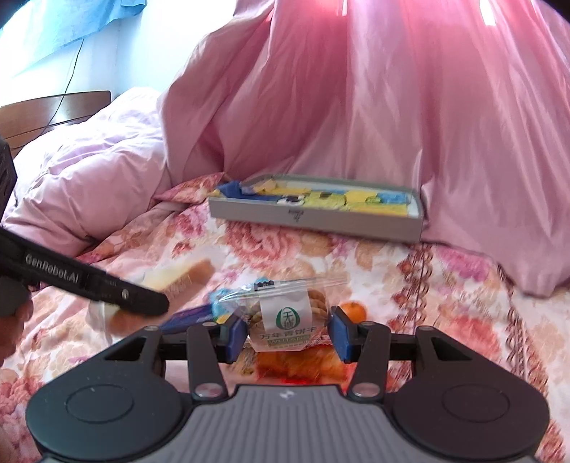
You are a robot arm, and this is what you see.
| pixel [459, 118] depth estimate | 0.44 metres. |
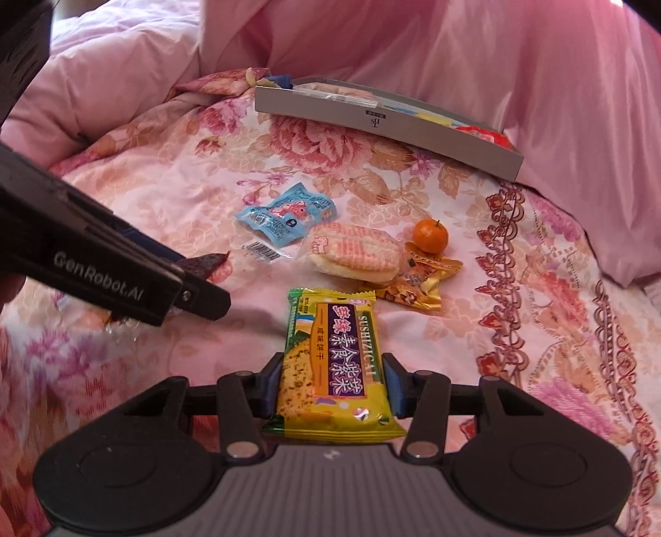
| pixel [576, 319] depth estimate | 0.25 metres. |
